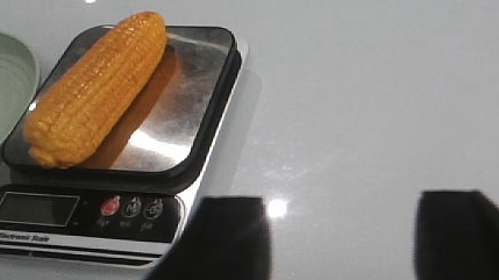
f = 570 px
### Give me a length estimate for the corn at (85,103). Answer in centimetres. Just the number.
13

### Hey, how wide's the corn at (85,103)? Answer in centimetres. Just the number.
4

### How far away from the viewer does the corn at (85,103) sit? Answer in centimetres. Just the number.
36

